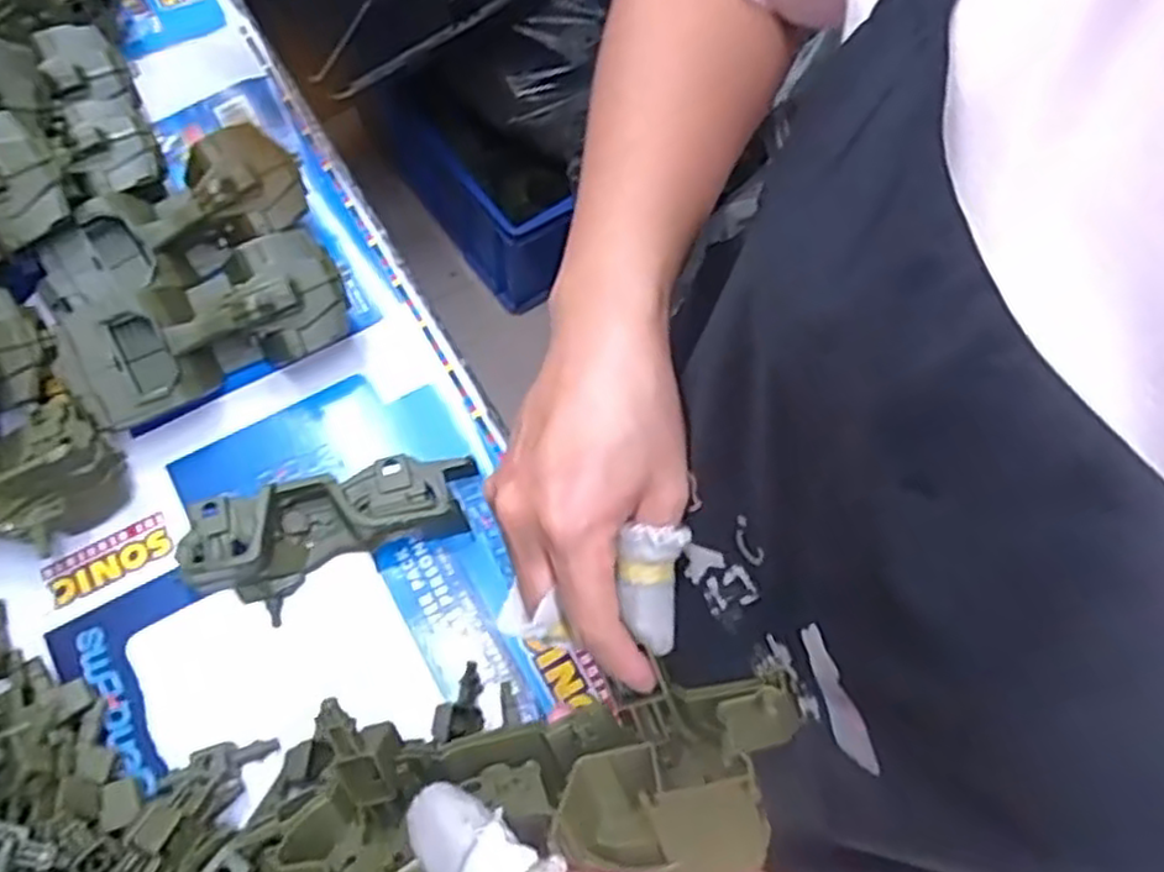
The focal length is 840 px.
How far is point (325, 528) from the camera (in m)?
0.505
